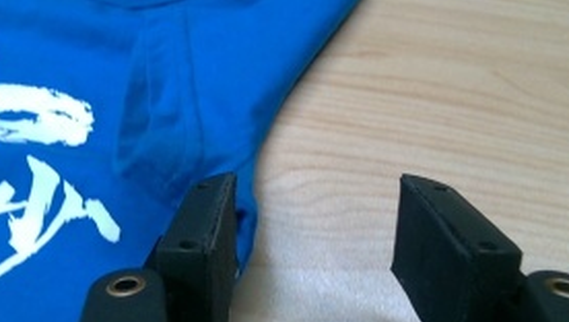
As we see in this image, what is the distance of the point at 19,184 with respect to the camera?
0.160m

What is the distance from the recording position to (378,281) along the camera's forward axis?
130 mm

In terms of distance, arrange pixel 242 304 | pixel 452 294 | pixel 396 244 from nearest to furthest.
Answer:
pixel 452 294
pixel 396 244
pixel 242 304

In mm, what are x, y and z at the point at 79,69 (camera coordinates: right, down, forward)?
(-96, -43, 208)

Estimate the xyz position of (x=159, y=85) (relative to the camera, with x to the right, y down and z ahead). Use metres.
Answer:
(-0.051, -0.031, 0.185)

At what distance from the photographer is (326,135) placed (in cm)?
16.8

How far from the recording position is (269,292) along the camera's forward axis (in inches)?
5.18

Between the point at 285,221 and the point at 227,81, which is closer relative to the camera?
the point at 285,221

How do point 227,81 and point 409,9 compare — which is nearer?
point 227,81

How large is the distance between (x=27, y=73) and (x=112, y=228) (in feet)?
0.366

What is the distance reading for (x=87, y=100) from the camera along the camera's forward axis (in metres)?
0.193

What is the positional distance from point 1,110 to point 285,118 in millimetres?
126

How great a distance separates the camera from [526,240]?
13.3 centimetres

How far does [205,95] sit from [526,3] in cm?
15.1

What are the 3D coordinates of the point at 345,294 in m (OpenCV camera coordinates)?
(0.018, 0.039, 0.129)

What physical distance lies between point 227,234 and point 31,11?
0.213 metres

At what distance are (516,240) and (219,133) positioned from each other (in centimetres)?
10.2

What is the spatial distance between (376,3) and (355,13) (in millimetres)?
13

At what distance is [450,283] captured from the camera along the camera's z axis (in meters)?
0.075

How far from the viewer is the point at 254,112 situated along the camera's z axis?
166 mm

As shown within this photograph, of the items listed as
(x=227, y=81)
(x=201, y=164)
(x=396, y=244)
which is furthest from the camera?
(x=227, y=81)

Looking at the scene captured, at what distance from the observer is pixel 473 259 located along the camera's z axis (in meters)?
0.069

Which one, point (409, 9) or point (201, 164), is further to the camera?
point (409, 9)
